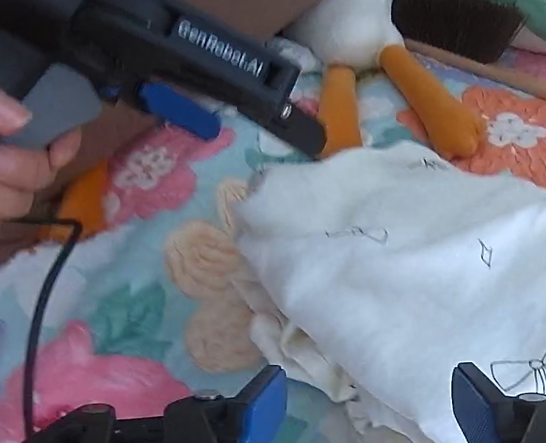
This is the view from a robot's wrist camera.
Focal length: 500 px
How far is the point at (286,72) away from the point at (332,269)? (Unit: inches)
Around 4in, point to point.
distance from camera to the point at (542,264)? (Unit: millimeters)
Somewhere near 205mm.
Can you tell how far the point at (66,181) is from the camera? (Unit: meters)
Roughly 0.41m from the viewpoint.
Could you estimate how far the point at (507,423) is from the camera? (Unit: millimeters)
It's about 88mm away.
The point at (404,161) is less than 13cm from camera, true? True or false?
False
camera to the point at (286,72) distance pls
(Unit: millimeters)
Somewhere near 193mm.
